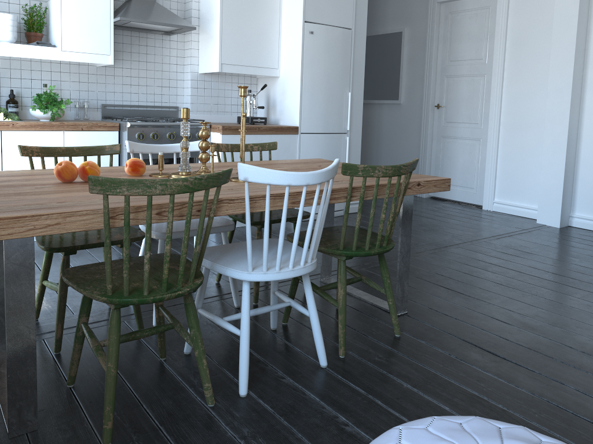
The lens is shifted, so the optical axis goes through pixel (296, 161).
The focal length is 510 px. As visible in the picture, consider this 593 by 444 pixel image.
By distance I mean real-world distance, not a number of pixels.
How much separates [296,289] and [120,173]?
98 centimetres

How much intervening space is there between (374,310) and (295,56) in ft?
8.66

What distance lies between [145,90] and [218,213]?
314cm

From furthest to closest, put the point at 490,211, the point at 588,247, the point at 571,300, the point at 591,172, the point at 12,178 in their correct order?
1. the point at 490,211
2. the point at 591,172
3. the point at 588,247
4. the point at 571,300
5. the point at 12,178

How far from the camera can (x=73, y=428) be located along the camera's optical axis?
161cm

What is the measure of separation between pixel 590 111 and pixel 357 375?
12.9 feet

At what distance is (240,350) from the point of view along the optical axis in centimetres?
184

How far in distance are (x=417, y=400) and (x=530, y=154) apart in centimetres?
402

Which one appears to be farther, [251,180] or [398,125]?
[398,125]

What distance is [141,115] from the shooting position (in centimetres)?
455

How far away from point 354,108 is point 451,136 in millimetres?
1593

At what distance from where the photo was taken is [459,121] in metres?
5.94

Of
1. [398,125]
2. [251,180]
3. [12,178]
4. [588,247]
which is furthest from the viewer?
[398,125]

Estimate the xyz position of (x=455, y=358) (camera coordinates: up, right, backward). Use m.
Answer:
(-0.84, 0.67, -2.16)

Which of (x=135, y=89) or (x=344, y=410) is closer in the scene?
(x=344, y=410)

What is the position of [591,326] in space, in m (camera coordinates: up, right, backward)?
(-0.83, 1.47, -2.54)

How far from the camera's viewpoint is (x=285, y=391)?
1.86 metres

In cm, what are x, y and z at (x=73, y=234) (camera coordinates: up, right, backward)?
(-32, -99, -226)

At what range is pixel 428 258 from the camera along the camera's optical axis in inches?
144

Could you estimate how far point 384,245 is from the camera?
224cm

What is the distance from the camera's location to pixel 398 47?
6539 millimetres

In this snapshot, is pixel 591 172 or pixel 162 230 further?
pixel 591 172

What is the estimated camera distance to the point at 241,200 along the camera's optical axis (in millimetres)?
1790
